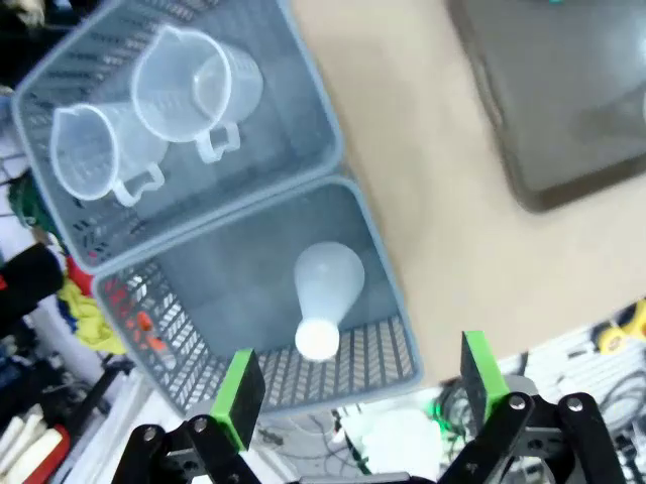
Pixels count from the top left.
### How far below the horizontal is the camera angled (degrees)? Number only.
67

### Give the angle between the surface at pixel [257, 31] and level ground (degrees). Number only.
1

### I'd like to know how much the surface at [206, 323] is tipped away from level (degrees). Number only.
2

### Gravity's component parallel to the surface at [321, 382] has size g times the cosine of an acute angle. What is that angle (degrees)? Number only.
2

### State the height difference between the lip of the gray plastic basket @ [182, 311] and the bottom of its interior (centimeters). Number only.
12

